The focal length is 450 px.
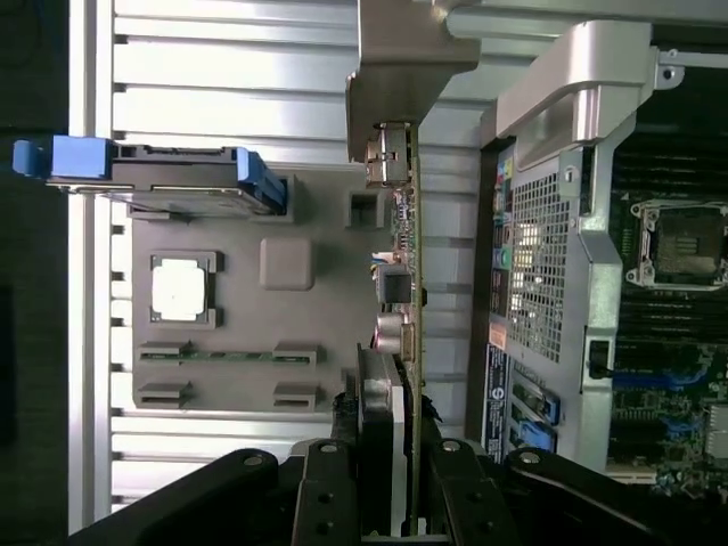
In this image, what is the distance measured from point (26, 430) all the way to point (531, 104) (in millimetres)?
1635

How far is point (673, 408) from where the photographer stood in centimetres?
38.3

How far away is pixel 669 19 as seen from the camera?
15.01 inches

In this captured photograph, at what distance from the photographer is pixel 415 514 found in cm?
11.4

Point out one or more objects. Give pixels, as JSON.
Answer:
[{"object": "gpu", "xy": [407, 273]}]

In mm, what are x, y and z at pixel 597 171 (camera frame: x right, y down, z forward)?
(123, -54, 236)

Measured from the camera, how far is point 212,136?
38.1 centimetres

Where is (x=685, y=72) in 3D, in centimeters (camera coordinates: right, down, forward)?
(16.7, -10.4, 23.2)

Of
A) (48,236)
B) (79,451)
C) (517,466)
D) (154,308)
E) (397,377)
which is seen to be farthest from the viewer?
(48,236)

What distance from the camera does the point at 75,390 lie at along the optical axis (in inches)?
15.25

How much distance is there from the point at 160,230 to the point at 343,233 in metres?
0.154

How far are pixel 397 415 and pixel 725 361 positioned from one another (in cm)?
40.7

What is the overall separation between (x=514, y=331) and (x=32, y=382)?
4.943 ft

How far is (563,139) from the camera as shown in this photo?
24.9 centimetres

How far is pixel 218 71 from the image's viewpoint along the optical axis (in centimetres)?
37.9

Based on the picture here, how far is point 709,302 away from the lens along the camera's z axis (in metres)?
0.378

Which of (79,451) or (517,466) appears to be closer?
(517,466)
